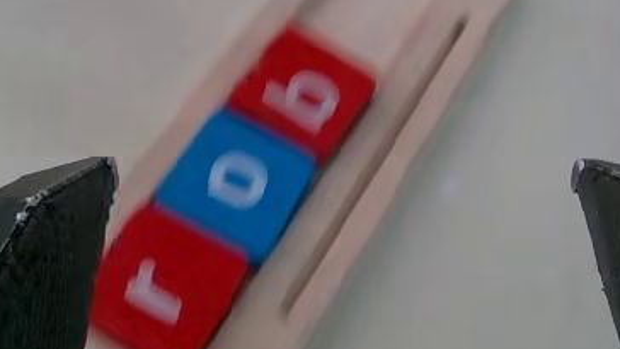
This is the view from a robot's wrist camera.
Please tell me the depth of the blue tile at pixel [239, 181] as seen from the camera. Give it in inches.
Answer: It's 6.4 in away.
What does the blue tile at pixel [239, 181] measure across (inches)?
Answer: My estimate is 1.2 in.
